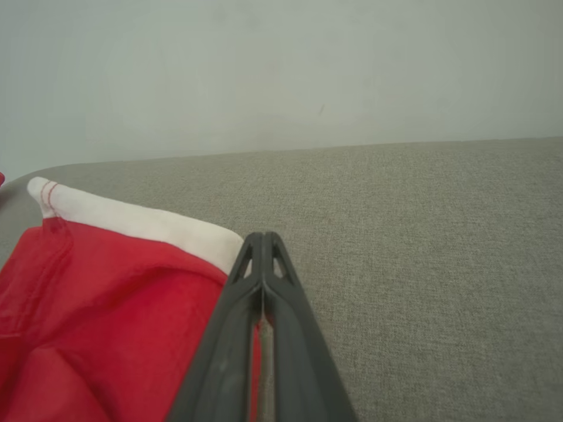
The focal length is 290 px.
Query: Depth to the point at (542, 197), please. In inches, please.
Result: 8.1 in.
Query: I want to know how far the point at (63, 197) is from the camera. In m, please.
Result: 0.138 m.
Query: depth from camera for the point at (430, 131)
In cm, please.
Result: 43.8 cm.
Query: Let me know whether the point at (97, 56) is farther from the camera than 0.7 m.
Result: No.
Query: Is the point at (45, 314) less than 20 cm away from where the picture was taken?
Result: Yes.
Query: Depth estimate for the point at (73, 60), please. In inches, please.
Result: 20.0 in.
